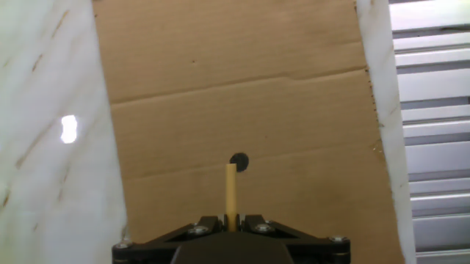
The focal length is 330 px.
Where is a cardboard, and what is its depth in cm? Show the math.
Position in the image: (237, 76)
Endpoints: (114, 132), (378, 132)
Size in the image = 378 - 114 = 264 px
Physical size ≈ 29.1 cm
Distance from the camera = focal length × physical size / size in the image = 330 × 29.1 / 264 = 36.4 cm
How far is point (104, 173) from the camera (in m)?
0.378
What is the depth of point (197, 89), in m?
0.369
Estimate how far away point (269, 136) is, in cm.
36.5
